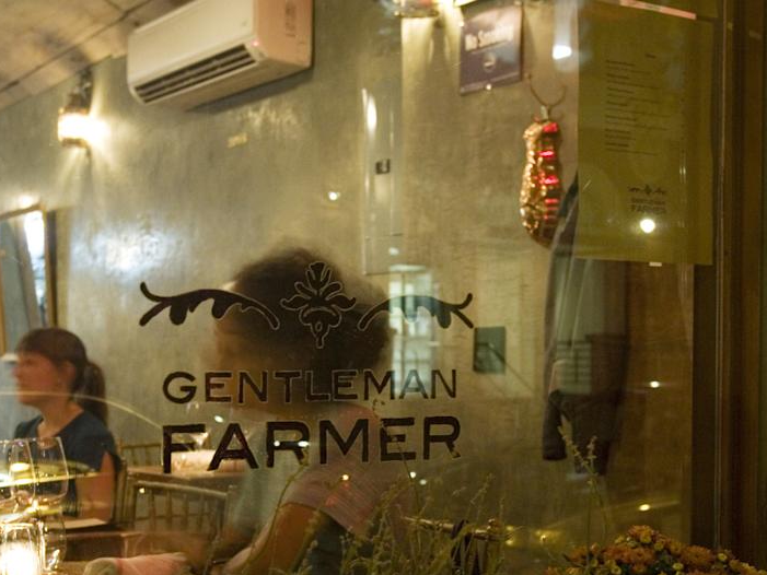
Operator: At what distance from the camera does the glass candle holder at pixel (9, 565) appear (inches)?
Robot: approx. 107 in
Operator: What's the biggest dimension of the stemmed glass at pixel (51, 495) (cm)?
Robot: approx. 20 cm
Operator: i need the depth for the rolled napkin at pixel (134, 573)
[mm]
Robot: approx. 2753 mm
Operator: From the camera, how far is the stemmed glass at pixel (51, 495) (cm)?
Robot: approx. 272 cm
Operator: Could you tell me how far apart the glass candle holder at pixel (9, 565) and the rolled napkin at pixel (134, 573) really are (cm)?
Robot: approx. 18 cm
